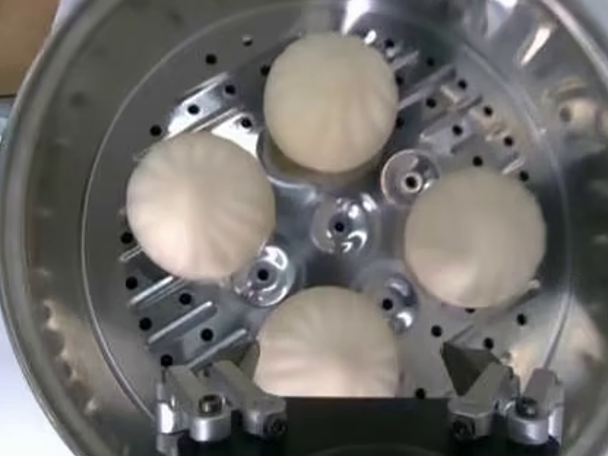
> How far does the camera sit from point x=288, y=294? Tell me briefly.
Seen from the camera, point x=288, y=294 lies at a depth of 27.0 cm.
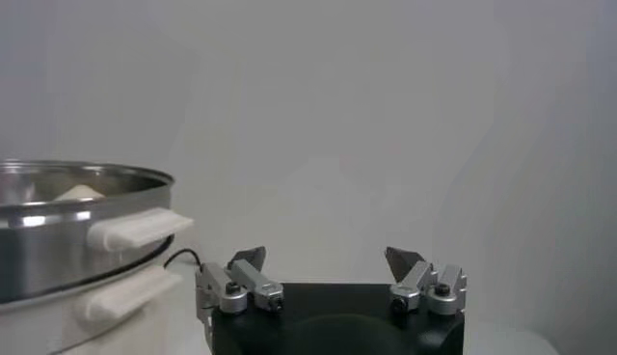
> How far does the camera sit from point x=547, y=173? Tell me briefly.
Seen from the camera, point x=547, y=173 lies at a depth of 48.6 cm.
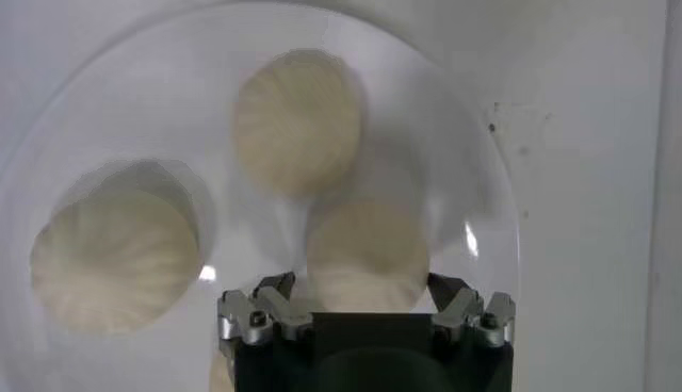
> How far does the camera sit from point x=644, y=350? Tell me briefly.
Seen from the camera, point x=644, y=350 lies at a depth of 28.0 cm.
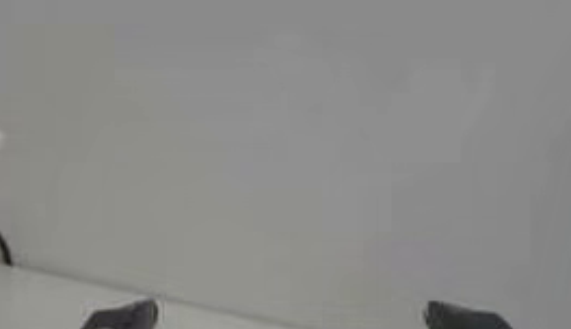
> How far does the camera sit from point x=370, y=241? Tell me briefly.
Seen from the camera, point x=370, y=241 lies at a depth of 58.7 cm.
